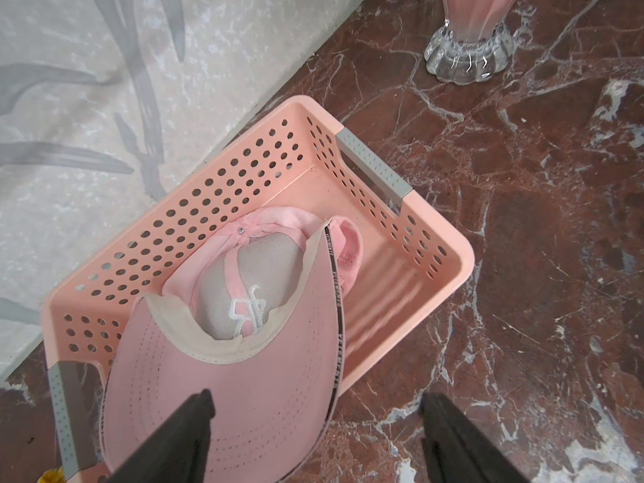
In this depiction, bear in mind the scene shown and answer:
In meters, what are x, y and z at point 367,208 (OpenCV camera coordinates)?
(0.043, -0.029, 0.276)

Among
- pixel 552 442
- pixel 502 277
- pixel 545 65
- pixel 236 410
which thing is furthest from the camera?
pixel 545 65

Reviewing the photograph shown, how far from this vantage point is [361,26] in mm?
411

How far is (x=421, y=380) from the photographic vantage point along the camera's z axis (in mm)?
233

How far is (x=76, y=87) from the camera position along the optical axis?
10.75 inches

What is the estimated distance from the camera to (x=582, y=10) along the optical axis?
33.4 centimetres

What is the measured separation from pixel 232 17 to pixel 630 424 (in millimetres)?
509

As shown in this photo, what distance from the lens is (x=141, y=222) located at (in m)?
0.256

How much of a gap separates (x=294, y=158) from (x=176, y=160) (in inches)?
7.09

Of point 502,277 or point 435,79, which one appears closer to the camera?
point 502,277

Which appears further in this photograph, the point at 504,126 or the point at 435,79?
the point at 435,79

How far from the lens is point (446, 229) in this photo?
0.189 metres

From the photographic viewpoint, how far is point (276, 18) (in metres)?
0.387

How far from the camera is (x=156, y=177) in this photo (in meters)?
0.373

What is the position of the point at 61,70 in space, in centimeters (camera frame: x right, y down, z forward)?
(-24.0, -14.7, 26.0)

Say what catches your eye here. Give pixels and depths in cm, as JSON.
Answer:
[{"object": "back-edge basket", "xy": [467, 256], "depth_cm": 18.0}, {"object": "pink baseball cap", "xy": [239, 336], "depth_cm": 23.0}]

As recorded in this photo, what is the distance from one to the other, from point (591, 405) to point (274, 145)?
32.0cm

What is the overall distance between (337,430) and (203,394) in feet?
0.591
